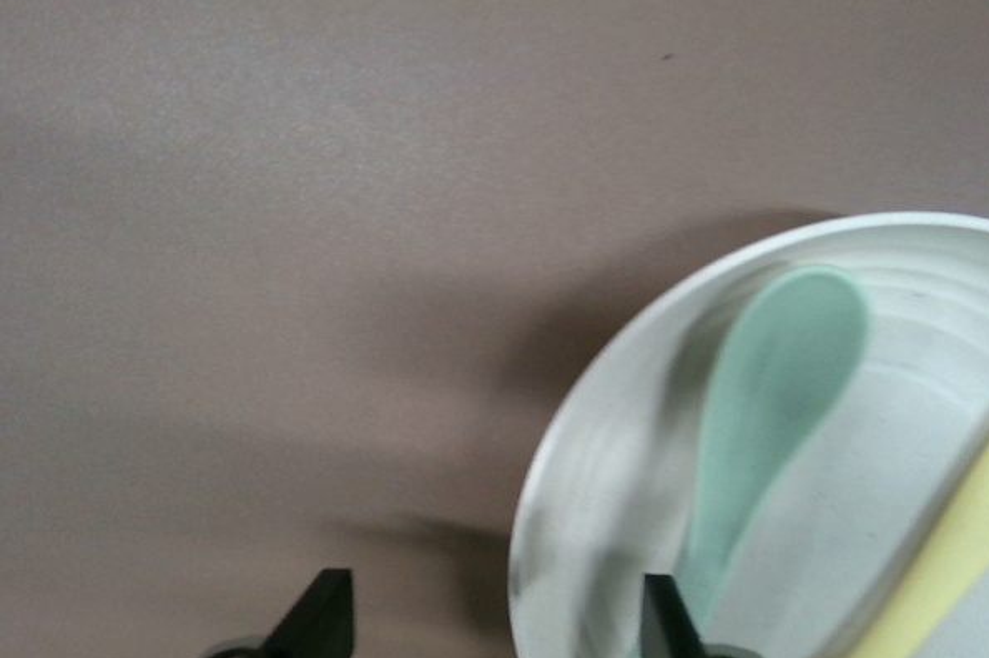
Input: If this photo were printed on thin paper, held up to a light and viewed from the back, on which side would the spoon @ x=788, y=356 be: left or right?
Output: Left.
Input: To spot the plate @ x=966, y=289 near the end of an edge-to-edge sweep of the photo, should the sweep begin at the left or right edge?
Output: Left.
